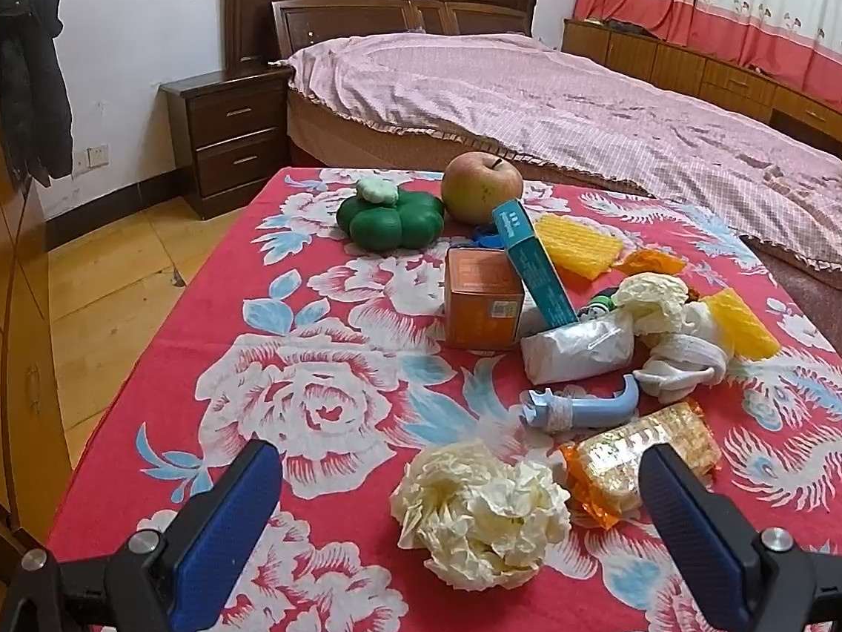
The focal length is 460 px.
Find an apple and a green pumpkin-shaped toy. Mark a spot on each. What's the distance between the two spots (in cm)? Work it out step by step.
Apple: at (478, 179), depth ≈ 38.0 cm
Green pumpkin-shaped toy: at (384, 216), depth ≈ 36.1 cm
Difference in the image plane ≈ 8.5 cm
Depth difference = 38.0 − 36.1 = 1.9 cm
Straight-line distance = √(difference in the image plane² + depth difference²) = √(8.5² + 1.9²) = 8.7 cm
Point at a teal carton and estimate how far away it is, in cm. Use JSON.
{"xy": [511, 219], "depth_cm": 26.2}
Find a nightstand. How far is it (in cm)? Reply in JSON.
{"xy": [227, 119], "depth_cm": 135.6}
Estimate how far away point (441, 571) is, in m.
0.151
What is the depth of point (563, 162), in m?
0.913
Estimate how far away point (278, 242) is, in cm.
37.1
